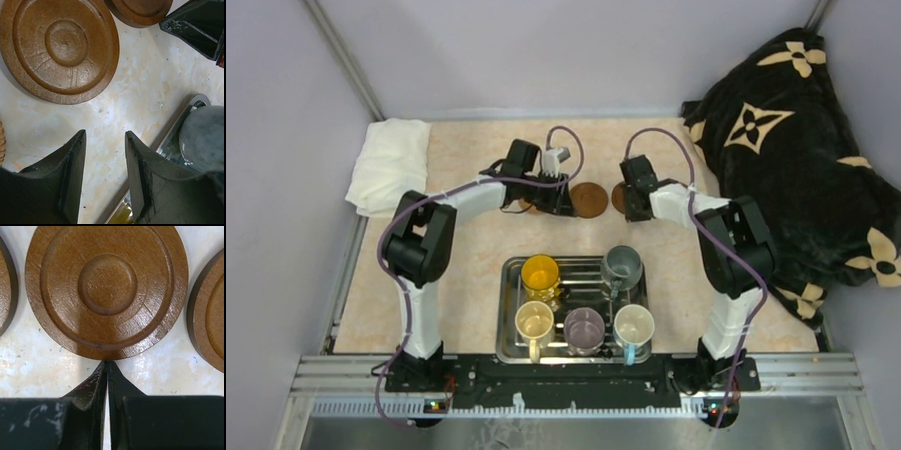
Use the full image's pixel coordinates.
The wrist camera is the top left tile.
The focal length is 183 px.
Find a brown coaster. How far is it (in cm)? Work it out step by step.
Position in the image: (59, 49)
Endpoints: (1, 52), (118, 52)
Size in the image = 118 - 1 = 117 px
Actual size ~ 10.7 cm
Depth = focal length * actual size / size in the image = 183 * 10.7 / 117 = 16.7 cm
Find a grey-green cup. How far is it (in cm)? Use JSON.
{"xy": [216, 137], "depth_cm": 21.2}
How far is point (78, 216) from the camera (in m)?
0.20
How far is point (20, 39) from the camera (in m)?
0.14
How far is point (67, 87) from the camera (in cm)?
16.5
